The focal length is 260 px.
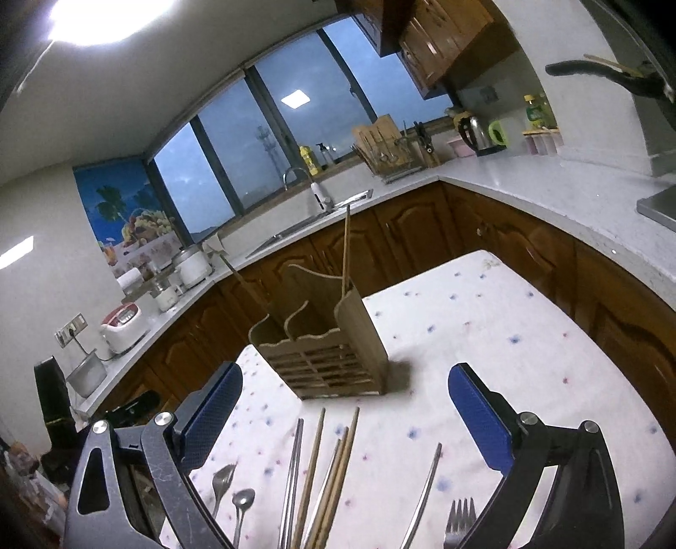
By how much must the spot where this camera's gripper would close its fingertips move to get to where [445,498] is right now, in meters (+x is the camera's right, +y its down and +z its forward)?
(0.085, 0.139, 0.023)

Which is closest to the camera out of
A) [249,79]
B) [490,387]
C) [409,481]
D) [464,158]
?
[409,481]

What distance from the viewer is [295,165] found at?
5.295ft

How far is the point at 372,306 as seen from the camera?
1.588 feet

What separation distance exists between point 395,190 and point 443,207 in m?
0.23

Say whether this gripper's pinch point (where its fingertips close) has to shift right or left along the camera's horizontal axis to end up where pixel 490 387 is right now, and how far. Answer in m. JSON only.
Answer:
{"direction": "right", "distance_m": 0.154}

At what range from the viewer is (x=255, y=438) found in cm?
31.7

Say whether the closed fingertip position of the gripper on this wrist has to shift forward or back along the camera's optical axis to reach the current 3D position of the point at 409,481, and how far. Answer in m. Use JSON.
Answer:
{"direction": "forward", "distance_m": 0.055}

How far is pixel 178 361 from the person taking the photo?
100.9cm

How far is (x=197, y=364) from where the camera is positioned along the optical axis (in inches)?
43.53

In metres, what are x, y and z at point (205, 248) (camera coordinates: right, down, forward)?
(-1.080, -0.325, 1.847)

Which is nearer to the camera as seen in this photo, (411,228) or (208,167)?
(411,228)

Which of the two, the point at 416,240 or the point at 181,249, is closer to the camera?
the point at 416,240

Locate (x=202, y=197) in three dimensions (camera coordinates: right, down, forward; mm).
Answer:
(-1131, -753, 1796)

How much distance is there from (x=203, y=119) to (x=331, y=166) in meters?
1.17

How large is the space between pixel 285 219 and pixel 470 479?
1.70 metres

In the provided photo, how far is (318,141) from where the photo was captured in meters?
1.53

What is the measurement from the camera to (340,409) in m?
0.31

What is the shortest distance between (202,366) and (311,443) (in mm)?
1104

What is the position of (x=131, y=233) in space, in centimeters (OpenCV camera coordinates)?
(-159.4, -42.4, 145.1)

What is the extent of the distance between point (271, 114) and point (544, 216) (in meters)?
1.80

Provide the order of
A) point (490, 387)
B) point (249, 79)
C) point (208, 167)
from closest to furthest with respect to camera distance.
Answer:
point (490, 387)
point (249, 79)
point (208, 167)

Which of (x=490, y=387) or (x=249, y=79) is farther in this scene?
(x=249, y=79)

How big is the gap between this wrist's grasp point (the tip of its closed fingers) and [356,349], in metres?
0.14

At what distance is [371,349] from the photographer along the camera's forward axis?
299 mm

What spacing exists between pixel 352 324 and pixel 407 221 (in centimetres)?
93.5

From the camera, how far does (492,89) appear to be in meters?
0.85
